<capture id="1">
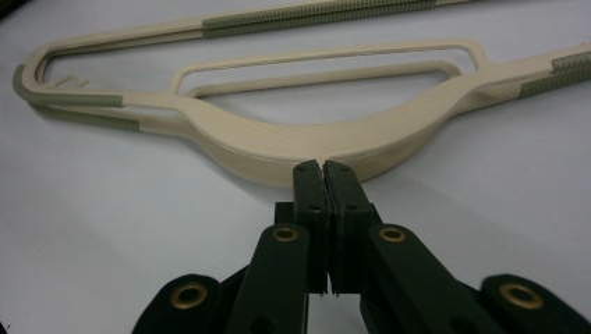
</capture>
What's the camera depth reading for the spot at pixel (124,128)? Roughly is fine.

It's roughly 177 millimeters from the lens.

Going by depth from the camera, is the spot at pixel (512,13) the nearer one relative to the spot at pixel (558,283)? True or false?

false

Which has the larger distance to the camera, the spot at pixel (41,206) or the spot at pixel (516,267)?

Farther: the spot at pixel (41,206)

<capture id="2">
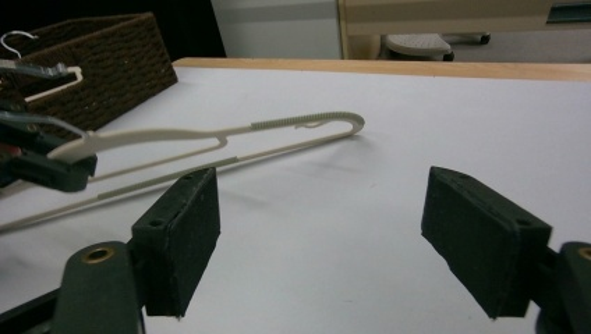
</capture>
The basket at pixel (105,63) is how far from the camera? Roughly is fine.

Its depth is about 441 millimeters.

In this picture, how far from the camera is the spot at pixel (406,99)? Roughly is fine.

Depth: 362 millimeters.

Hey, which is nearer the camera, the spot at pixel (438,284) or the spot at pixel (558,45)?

Pretty sure it's the spot at pixel (438,284).

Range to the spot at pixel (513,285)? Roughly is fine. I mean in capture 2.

Its depth is about 69 millimeters.

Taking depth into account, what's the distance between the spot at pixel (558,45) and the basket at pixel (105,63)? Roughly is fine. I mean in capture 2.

I'd say 2145 millimeters.

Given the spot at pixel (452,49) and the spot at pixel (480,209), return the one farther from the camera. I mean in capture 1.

The spot at pixel (452,49), by depth.

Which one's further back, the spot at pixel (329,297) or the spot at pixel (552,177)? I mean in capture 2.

The spot at pixel (552,177).

